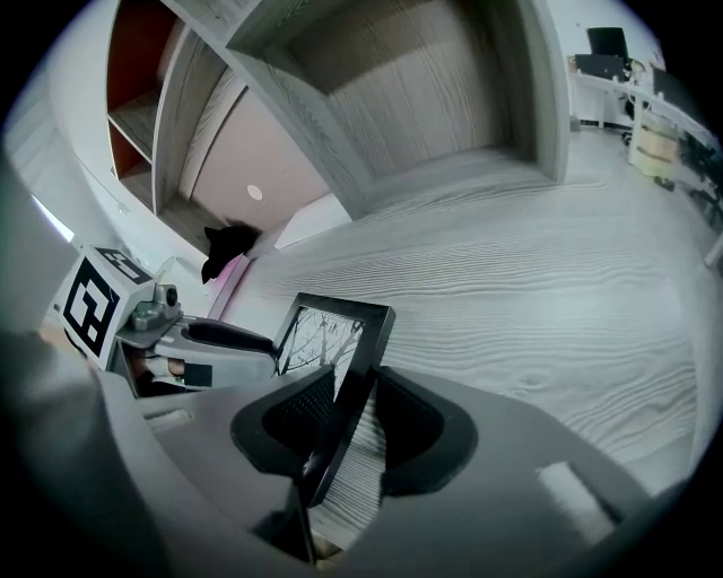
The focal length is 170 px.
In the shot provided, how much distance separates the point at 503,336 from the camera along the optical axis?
0.080 metres

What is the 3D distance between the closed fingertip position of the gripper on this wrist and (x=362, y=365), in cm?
0.9

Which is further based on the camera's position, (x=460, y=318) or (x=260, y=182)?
(x=260, y=182)

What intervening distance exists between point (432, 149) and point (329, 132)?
161 mm

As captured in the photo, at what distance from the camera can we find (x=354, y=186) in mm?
221

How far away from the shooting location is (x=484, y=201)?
13.7 centimetres

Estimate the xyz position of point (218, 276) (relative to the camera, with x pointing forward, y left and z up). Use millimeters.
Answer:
(441, 438, 26)

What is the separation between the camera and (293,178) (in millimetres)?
326

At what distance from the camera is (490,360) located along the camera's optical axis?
0.077m

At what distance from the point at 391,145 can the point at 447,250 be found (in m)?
0.222

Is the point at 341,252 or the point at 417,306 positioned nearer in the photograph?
the point at 417,306

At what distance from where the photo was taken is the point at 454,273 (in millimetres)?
118

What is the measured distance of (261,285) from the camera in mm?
286

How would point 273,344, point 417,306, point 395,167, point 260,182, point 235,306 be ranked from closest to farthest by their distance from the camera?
point 417,306 < point 273,344 < point 395,167 < point 235,306 < point 260,182

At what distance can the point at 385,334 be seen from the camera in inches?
4.55

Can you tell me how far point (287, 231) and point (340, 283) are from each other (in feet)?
0.805

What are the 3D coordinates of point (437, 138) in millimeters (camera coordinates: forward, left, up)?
(201, -120, 225)

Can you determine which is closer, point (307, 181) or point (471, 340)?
point (471, 340)

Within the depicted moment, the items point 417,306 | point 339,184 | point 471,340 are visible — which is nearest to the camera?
point 471,340

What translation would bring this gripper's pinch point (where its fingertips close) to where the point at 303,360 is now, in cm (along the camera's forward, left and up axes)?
(2.8, 4.1, -1.2)

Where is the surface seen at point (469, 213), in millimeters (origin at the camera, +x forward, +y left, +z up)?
(139, -104, 67)

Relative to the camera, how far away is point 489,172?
0.502ft

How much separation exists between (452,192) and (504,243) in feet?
0.307

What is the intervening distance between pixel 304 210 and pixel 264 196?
140 millimetres

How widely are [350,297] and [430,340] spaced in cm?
8.2

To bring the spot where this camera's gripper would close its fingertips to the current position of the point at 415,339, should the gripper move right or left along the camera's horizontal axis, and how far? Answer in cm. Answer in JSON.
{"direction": "right", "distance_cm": 4.4}

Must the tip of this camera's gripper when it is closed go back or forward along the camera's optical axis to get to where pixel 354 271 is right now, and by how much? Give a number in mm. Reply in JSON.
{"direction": "forward", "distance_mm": 69}
